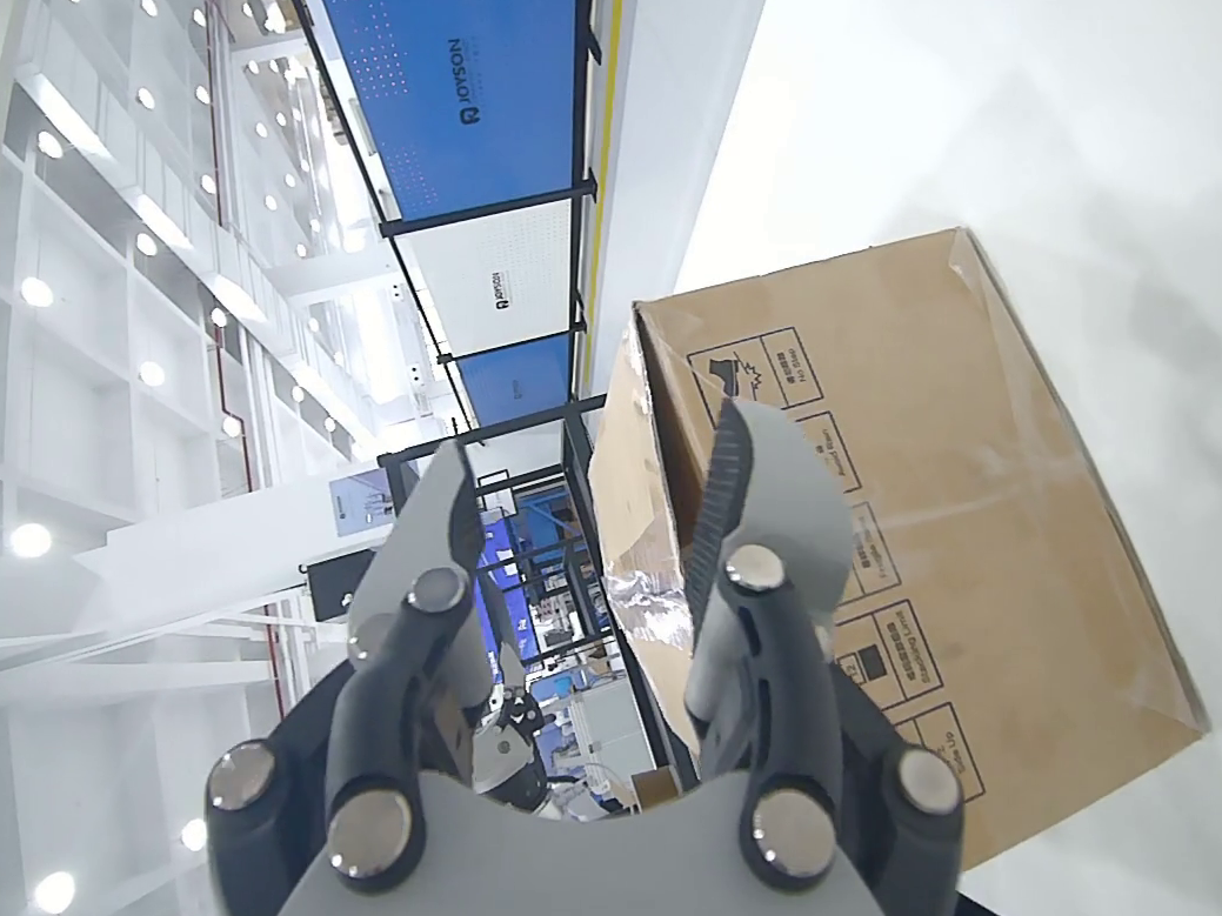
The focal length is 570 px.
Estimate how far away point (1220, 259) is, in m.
0.17
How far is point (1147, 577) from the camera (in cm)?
21.9
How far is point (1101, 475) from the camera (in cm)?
22.8
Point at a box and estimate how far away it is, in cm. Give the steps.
Pixel: (933, 529)
Opposite edges: (730, 282), (1021, 842)
Size in pixels = sqrt((1021 - 730)**2 + (842 - 282)**2) = 631 px
Actual size ~ 22.8 cm
Distance from the camera = focal length * actual size / size in pixels = 570 * 22.8 / 631 = 20.6 cm
